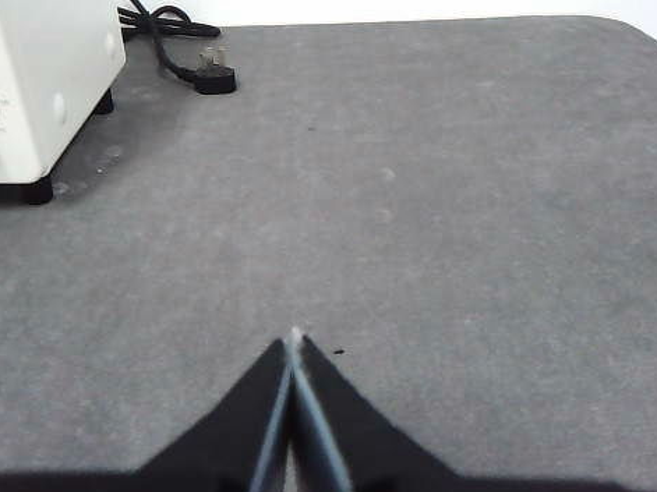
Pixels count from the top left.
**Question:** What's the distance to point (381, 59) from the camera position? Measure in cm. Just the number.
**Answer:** 63.2

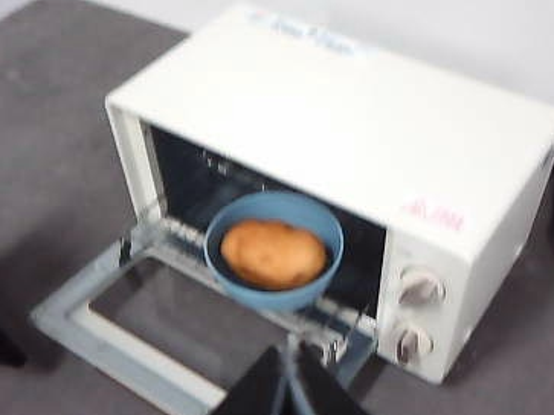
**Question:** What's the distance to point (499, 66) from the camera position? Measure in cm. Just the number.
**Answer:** 84.3

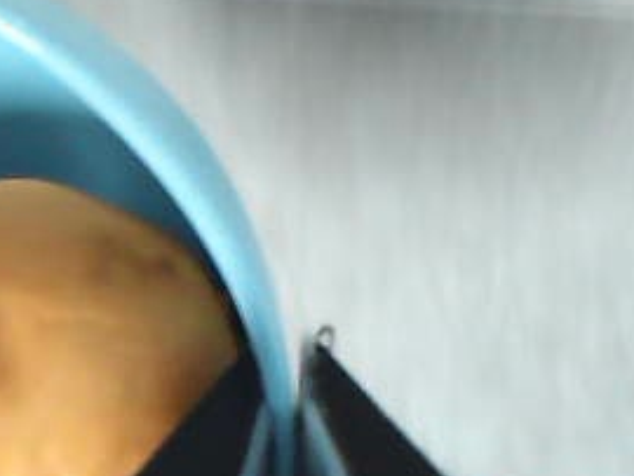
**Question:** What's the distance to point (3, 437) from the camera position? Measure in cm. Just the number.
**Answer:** 11.8

